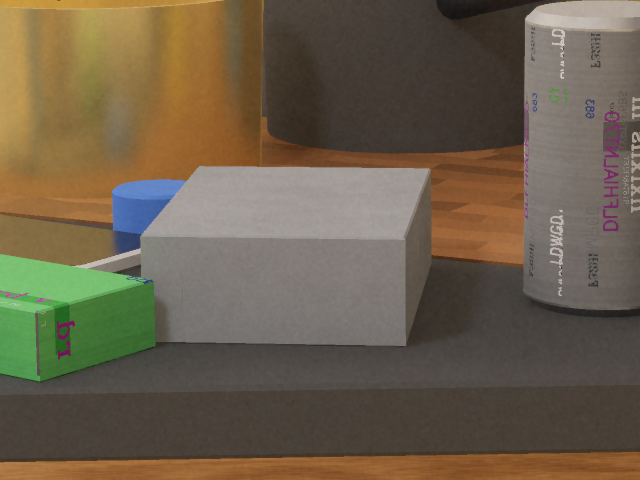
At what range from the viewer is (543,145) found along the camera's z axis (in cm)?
108.0

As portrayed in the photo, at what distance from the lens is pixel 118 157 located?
133.0 centimetres

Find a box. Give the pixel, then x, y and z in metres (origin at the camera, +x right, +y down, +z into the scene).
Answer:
(291,256), at (-0.011, 0.006, 1.036)

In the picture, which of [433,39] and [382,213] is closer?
[382,213]

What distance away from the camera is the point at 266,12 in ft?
4.900

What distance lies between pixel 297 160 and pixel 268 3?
0.107 meters

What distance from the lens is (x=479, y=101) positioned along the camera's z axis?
1.450 meters

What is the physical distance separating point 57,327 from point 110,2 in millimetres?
510

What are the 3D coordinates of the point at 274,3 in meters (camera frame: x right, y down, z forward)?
(-0.025, -0.131, 1.479)

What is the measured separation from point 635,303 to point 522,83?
0.400 m

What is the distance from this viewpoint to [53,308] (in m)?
0.993

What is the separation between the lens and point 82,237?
3.967 feet

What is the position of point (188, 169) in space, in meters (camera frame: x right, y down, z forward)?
(-0.066, -0.035, 1.346)

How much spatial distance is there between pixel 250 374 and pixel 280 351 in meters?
0.036

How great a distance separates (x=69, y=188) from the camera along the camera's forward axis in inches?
52.51

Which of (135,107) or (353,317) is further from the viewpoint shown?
(135,107)

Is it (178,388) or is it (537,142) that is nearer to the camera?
(178,388)

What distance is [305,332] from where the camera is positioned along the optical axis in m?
1.042
